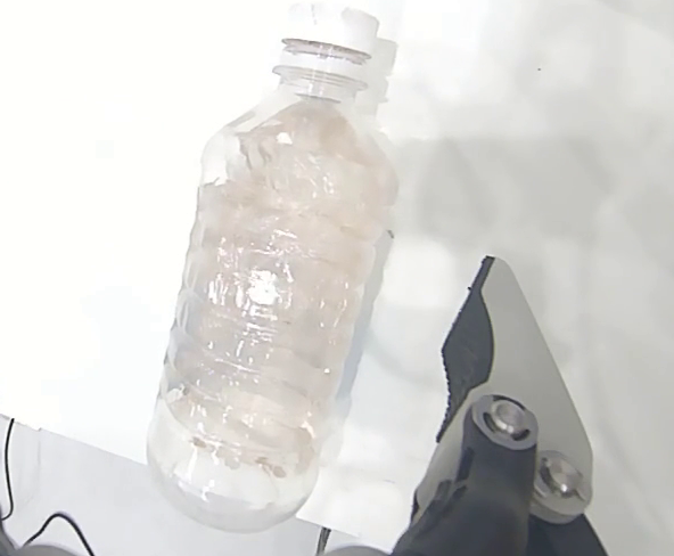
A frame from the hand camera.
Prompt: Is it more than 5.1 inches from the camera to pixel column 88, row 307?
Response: Yes

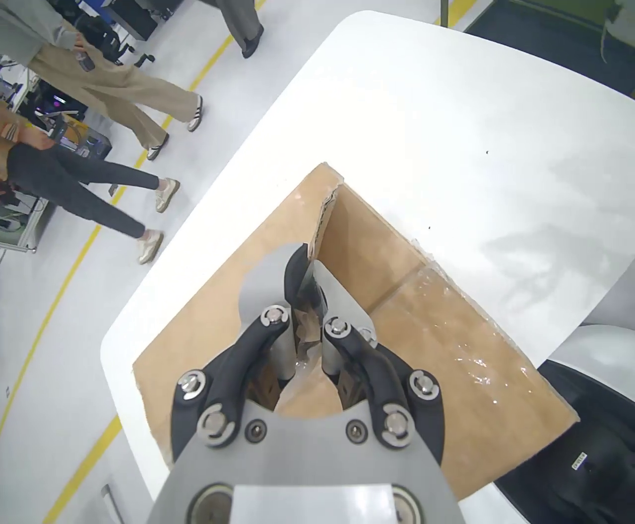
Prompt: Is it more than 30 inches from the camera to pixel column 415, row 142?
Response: No

